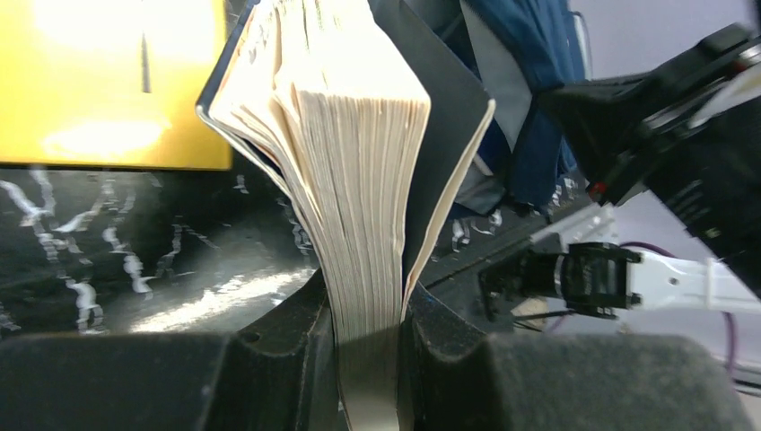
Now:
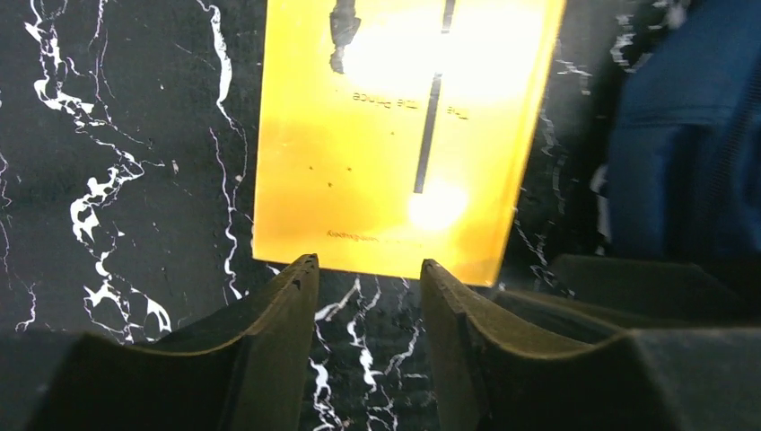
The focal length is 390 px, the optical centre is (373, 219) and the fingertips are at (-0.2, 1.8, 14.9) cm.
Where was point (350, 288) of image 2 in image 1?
[98, 193]
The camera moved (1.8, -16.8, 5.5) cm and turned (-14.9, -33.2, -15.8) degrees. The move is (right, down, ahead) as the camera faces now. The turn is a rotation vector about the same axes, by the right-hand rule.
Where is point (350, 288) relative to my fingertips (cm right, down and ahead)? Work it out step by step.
Same point in image 1: (98, 193)
Lens distortion: small
With the camera's turn undone = (98, 193) rotated by (14.9, 33.2, 15.8) degrees = (378, 63)
Disparity in y = 63 - 288 = -225 px
Pixels from centre = 63 - 219 = -156 px
Depth = (focal length * move down - pixels from centre * move ahead) / disparity = (390 * (-16.8) - (-156) * 5.5) / (-225) = (-6552 - (-858)) / (-225) = -5694 / (-225) = 25.3 cm
Right of the camera = (x - centre x) * depth / focal length = (350 - 373) * 25.3 / 390 = -1.5 cm
Down from the camera = (y - centre y) * depth / focal length = (288 - 219) * 25.3 / 390 = 4.5 cm
Offset = (right, down, depth) - fingertips = (-1.5, 4.5, 25.3) - (-0.2, 1.8, 14.9) = (-1.3, 2.7, 10.4) cm
If I closed now, would that point be between the fingertips? no
